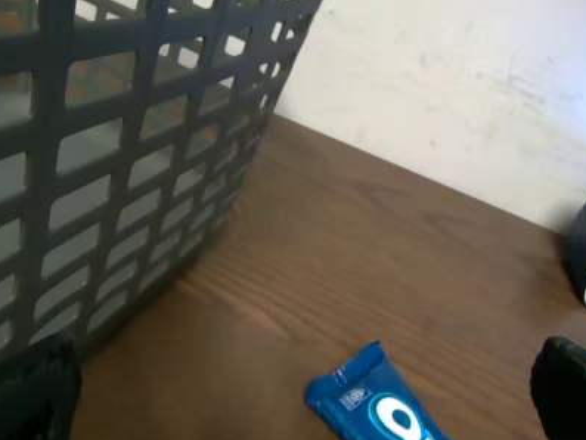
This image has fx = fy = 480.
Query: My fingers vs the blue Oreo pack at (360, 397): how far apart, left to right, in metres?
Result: About 0.034 m right, I think.
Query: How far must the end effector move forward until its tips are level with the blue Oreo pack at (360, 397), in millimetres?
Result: Something like 123 mm.
